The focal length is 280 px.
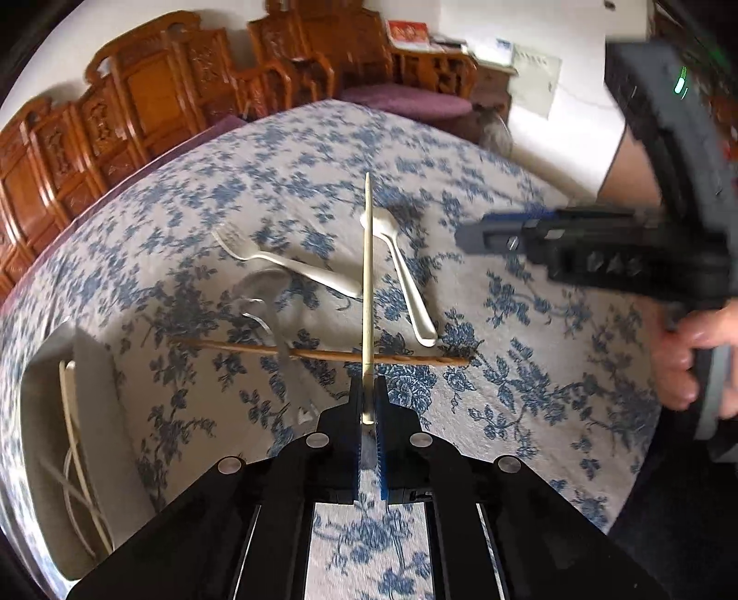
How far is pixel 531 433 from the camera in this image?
5.86 inches

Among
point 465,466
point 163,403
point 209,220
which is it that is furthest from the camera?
point 209,220

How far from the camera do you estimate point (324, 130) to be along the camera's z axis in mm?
410

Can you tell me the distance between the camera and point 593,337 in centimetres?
18.5

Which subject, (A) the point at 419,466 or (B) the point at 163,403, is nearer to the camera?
(A) the point at 419,466

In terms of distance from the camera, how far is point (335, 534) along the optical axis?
0.12 metres

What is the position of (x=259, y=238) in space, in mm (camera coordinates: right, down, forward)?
(-105, -72, 251)

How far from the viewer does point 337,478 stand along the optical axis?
0.07 m

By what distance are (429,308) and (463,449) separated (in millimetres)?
102

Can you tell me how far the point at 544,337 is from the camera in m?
0.19

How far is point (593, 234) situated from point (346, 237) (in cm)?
20.6

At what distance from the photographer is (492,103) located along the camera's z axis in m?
1.11

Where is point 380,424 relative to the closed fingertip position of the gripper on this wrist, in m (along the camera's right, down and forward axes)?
(0.004, 0.002, -0.041)

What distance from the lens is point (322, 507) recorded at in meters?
0.13

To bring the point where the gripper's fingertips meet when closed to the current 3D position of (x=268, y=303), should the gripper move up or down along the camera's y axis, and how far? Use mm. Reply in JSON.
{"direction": "up", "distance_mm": 43}

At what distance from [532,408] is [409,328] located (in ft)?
0.34

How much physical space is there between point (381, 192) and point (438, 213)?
0.07m

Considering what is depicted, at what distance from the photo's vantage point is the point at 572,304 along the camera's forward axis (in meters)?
0.20

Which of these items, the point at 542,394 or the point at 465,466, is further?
the point at 542,394

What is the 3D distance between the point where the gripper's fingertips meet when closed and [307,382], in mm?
58

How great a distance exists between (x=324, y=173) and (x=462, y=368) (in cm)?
27.6

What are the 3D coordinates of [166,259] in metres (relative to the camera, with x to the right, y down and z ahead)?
(-0.217, -0.058, 0.244)

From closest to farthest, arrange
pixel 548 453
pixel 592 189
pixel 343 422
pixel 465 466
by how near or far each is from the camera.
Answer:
pixel 465 466
pixel 343 422
pixel 548 453
pixel 592 189

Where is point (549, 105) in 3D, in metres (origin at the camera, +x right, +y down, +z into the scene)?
(0.997, -1.153, 1.003)

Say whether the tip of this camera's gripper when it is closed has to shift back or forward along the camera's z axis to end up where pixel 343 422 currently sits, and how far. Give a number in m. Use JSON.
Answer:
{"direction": "back", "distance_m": 0.040}

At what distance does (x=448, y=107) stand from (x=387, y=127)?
2.127 ft

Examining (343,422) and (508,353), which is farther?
(508,353)
